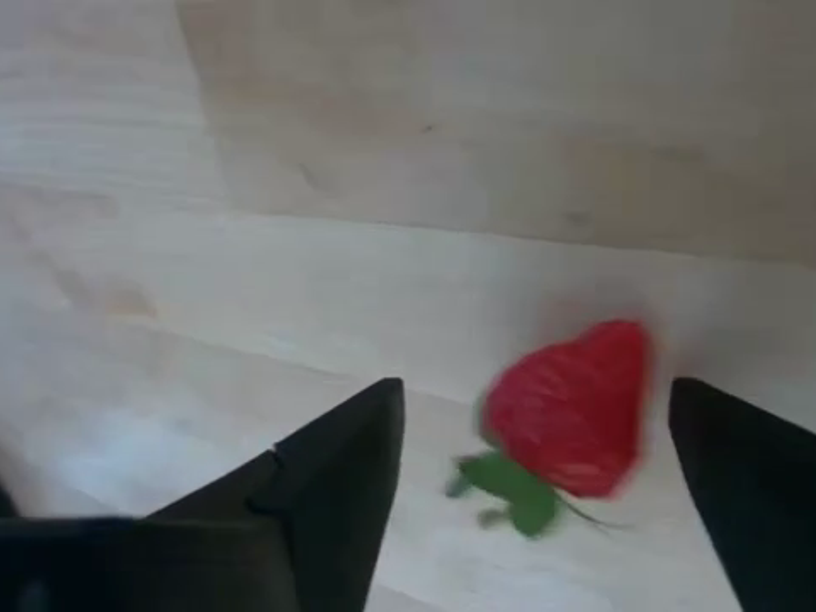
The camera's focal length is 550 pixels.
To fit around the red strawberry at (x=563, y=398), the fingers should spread 1.1 inches.
